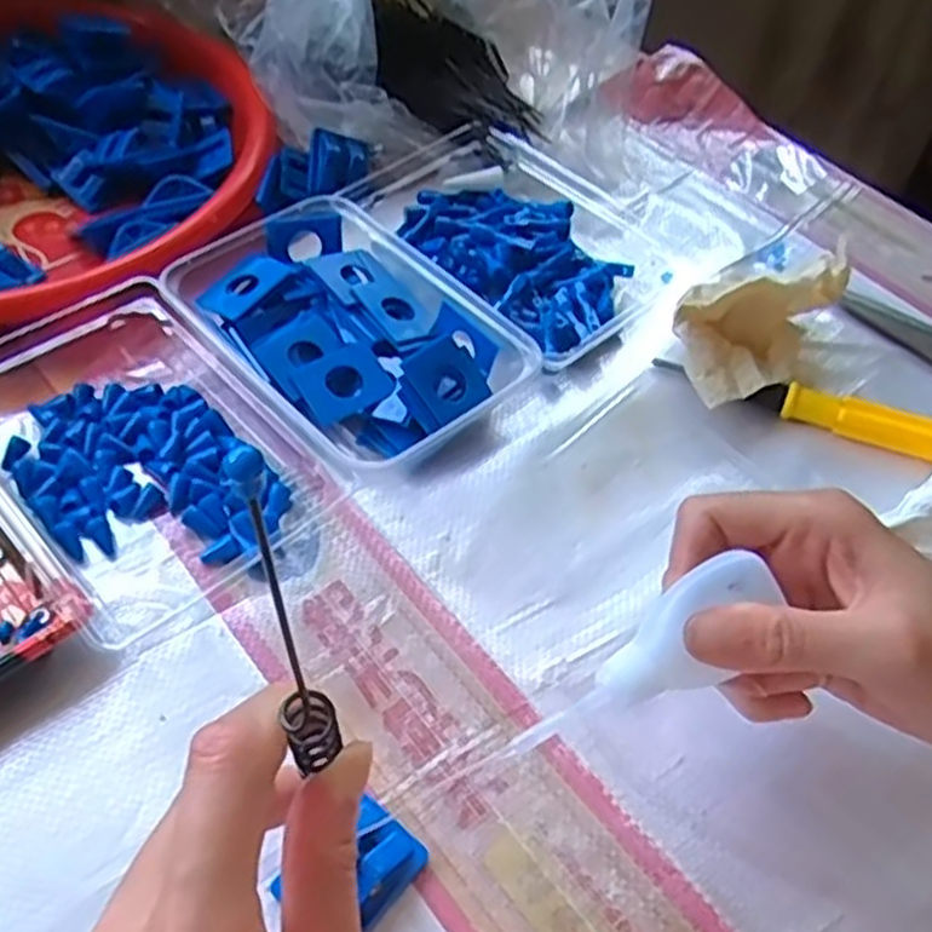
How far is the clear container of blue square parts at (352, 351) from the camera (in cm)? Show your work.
Edge pixels: (258, 221), (460, 434)
True size ≈ 14.2 cm
Size in pixels = sqrt((460 - 258)^2 + (434 - 221)^2) = 294 px
Focal length ≈ 900 px
Depth = focal length * true size / size in pixels = 900 * 14.2 / 294 = 43.5 cm
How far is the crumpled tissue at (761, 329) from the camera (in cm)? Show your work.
Edge pixels: (673, 330), (849, 276)
True size ≈ 9.1 cm
Size in pixels = sqrt((849 - 673)^2 + (330 - 276)^2) = 184 px
Depth = focal length * true size / size in pixels = 900 * 9.1 / 184 = 44.5 cm
